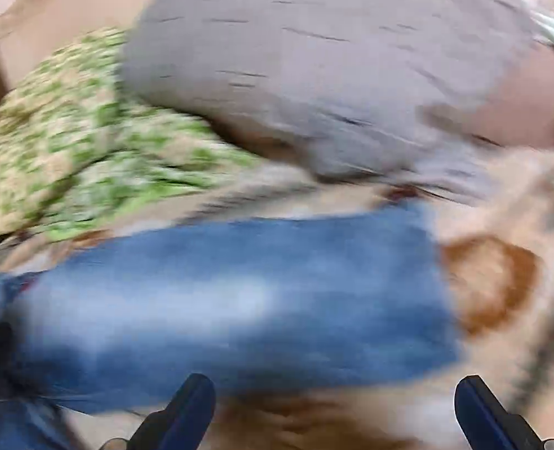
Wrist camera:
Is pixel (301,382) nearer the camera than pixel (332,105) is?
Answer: yes
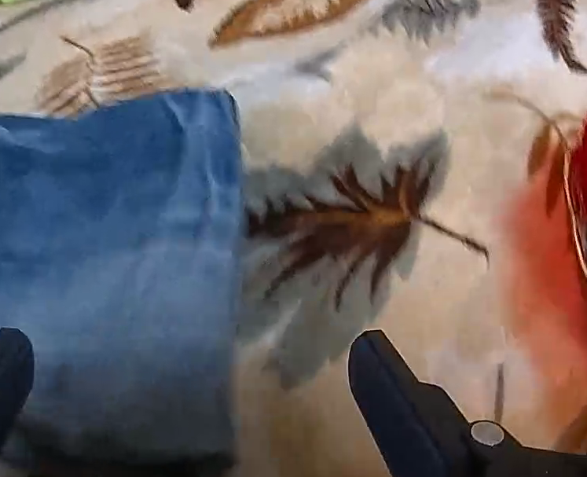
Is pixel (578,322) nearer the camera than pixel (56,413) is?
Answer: no
